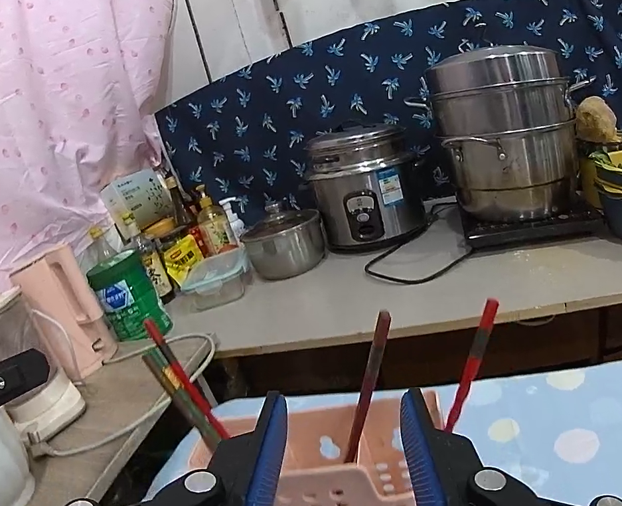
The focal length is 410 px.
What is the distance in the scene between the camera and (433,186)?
108.4 centimetres

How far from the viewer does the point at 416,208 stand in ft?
2.909

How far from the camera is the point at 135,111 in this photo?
107.7 centimetres

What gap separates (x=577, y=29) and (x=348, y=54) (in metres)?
0.610

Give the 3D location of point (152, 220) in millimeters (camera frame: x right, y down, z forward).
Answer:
(-464, -102, 1143)

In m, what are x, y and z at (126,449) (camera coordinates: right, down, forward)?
(-0.243, 0.243, 0.446)

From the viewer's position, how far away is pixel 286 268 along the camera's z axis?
2.937ft

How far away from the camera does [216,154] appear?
1223 millimetres

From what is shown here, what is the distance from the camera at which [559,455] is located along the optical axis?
30.6 cm

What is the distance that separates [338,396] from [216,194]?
92.5cm

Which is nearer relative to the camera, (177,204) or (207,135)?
(177,204)

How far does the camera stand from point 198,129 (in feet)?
3.931

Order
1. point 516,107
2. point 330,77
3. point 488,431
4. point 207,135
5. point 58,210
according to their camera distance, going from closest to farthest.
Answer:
1. point 488,431
2. point 516,107
3. point 58,210
4. point 330,77
5. point 207,135

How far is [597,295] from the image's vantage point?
482mm

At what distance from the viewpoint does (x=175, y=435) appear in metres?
0.595

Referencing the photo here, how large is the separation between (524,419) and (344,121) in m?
0.888

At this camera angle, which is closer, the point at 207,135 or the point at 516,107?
the point at 516,107

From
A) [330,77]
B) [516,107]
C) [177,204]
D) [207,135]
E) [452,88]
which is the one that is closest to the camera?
[516,107]

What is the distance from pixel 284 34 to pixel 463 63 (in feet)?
2.222

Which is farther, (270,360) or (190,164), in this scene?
(190,164)

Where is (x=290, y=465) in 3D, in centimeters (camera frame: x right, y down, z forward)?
(-1.8, 16.5, 29.2)

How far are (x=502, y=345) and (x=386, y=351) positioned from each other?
0.660 ft

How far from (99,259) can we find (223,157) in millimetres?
482
